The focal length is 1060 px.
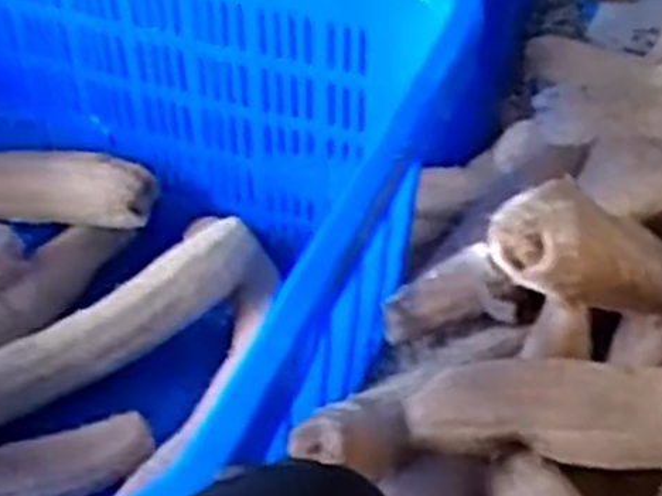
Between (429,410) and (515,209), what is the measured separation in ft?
0.530

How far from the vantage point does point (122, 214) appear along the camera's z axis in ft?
3.541

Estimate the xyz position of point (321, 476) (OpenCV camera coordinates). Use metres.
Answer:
(-0.004, 0.105, 0.483)

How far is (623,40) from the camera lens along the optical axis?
1403mm

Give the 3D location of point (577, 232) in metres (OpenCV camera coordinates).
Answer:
(0.169, -0.011, 0.729)

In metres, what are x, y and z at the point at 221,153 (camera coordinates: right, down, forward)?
(-0.110, -0.095, 1.070)

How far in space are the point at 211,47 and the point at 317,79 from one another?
10.5 cm

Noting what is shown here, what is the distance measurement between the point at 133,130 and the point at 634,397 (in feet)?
1.974

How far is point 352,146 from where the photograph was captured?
1.004 m

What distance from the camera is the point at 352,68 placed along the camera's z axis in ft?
3.097

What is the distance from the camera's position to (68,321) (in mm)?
996

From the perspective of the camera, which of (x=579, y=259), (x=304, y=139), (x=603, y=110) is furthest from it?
(x=304, y=139)

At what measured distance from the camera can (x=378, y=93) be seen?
955 millimetres

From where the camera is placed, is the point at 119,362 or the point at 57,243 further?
the point at 57,243

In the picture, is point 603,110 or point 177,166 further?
point 177,166

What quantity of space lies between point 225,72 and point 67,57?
0.174m

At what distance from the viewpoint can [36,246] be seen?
3.799 ft

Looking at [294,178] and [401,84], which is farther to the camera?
[294,178]

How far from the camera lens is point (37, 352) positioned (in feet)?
3.264

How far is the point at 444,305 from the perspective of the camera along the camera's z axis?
0.952 metres

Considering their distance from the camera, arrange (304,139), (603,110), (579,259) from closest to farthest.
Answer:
(579,259), (603,110), (304,139)

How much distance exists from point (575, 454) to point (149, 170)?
1.733ft

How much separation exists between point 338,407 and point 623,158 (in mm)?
363
